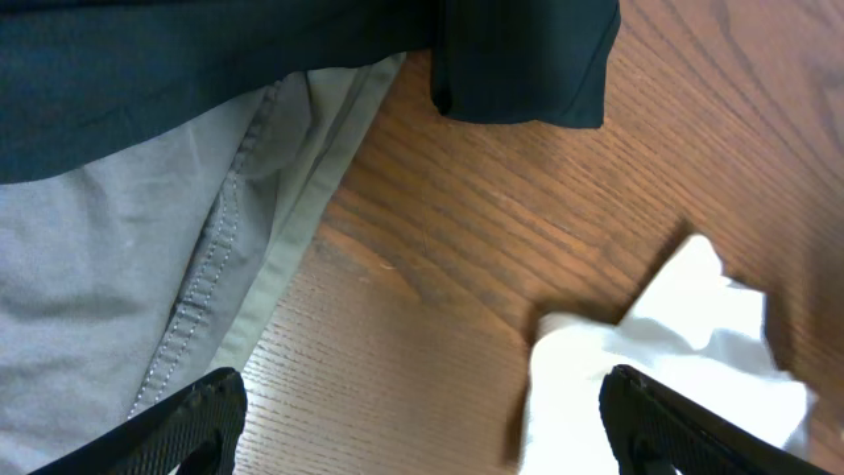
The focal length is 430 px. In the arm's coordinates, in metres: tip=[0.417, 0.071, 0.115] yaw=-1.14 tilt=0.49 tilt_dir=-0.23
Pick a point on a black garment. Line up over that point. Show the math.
Black garment: at (119, 67)
Going straight down, the gripper lands at: (344, 286)
Gap right in the picture ~ -0.080 m
Gap up in the picture ~ 0.085 m
Picture right, in the arm's axes = (cos(yaw), sin(yaw)) = (cos(-1.14), sin(-1.14)) = (0.418, -0.909)
Picture up, in the arm's axes = (-sin(yaw), cos(yaw)) = (0.909, 0.418)
Move = gap right * picture right + gap up * picture up = -0.080 * (0.418, -0.909) + 0.085 * (0.909, 0.418) = (0.044, 0.108) m
Goal = tip + move = (0.417, 0.071) + (0.044, 0.108) = (0.461, 0.179) m
Distance to move = sqrt(0.044**2 + 0.108**2) = 0.117 m
Lined up before the move (within 0.02 m)? 0.117 >= 0.02, so no
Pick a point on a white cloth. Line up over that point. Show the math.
White cloth: at (687, 337)
Going straight down, the gripper lands at: (344, 286)
Gap right in the picture ~ 0.218 m
Gap up in the picture ~ -0.041 m
Picture right, in the arm's axes = (cos(yaw), sin(yaw)) = (cos(-1.14), sin(-1.14)) = (0.418, -0.909)
Picture up, in the arm's axes = (-sin(yaw), cos(yaw)) = (0.909, 0.418)
Move = gap right * picture right + gap up * picture up = 0.218 * (0.418, -0.909) + (-0.041) * (0.909, 0.418) = (0.054, -0.215) m
Goal = tip + move = (0.417, 0.071) + (0.054, -0.215) = (0.471, -0.144) m
Distance to move = sqrt(0.054**2 + (-0.215)**2) = 0.222 m
Lined up before the move (within 0.02 m)? 0.222 >= 0.02, so no
